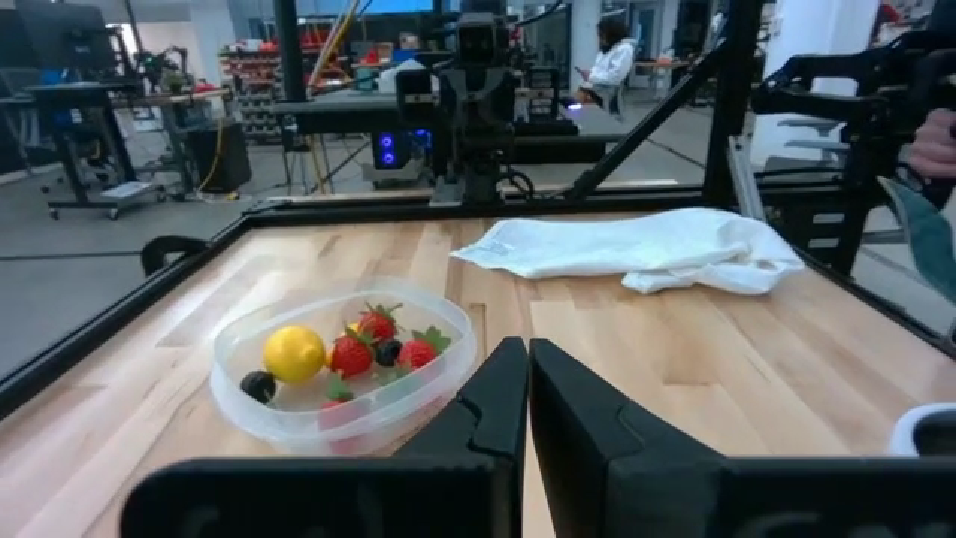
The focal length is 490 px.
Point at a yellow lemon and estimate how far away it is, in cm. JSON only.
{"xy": [293, 353], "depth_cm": 35.9}
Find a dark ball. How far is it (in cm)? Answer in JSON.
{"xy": [257, 383], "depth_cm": 35.3}
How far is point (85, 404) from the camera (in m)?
0.381
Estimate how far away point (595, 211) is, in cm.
76.2
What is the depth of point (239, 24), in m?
3.923
